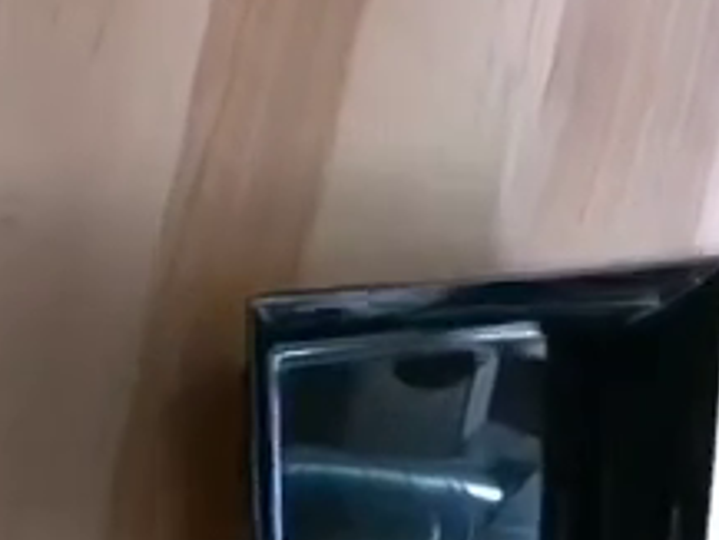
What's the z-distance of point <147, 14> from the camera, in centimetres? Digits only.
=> 10.1
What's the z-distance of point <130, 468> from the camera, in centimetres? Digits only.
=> 10.4
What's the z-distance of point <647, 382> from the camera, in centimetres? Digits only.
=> 13.5
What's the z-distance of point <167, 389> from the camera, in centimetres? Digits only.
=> 10.6
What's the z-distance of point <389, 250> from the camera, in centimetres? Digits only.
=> 12.1
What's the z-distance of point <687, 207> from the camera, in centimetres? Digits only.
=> 15.0
